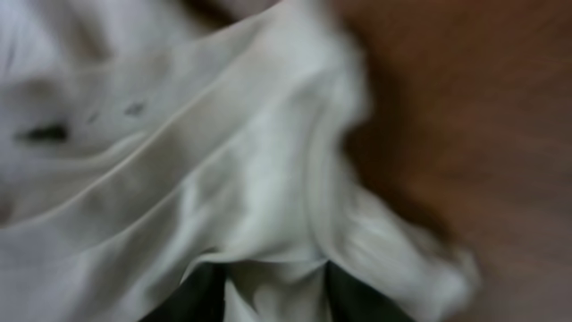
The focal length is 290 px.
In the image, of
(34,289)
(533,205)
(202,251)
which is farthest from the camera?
(34,289)

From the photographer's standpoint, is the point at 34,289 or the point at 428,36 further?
the point at 34,289

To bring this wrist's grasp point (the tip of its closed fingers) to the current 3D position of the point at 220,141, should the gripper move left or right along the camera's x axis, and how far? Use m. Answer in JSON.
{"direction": "left", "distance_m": 0.021}

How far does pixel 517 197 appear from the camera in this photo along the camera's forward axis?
0.075 meters

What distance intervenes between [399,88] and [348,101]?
0.014 meters

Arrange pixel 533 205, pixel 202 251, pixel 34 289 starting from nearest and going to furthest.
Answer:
pixel 533 205 < pixel 202 251 < pixel 34 289

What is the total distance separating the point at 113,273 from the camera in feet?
0.392

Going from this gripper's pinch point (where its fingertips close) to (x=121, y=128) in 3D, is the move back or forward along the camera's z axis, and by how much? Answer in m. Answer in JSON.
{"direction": "forward", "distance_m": 0.019}

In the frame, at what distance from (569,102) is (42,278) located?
203 millimetres

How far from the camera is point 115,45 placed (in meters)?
0.110

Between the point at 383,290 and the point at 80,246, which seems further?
the point at 80,246

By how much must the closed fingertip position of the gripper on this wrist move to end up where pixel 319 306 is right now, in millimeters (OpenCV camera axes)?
(12, 13, 1)

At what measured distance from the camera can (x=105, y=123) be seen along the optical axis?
0.116 m

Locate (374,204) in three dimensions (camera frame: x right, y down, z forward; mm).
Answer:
(27, 13, 86)

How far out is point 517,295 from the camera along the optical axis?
0.259 ft

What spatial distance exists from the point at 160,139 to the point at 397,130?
8.0 cm

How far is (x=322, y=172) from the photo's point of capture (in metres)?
0.088

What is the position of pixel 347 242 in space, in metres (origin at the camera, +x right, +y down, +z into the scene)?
(0.020, 0.025, 0.089)

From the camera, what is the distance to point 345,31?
8.3 centimetres

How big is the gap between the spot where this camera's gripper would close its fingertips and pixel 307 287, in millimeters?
11

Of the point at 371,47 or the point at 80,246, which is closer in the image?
the point at 371,47

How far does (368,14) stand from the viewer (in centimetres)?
8.0

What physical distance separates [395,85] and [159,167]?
8.5 cm

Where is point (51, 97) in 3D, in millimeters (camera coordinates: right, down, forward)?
(-100, -27, 124)

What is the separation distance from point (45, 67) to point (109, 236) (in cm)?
7.8

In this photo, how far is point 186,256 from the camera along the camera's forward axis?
108 millimetres

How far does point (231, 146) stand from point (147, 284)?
69 millimetres
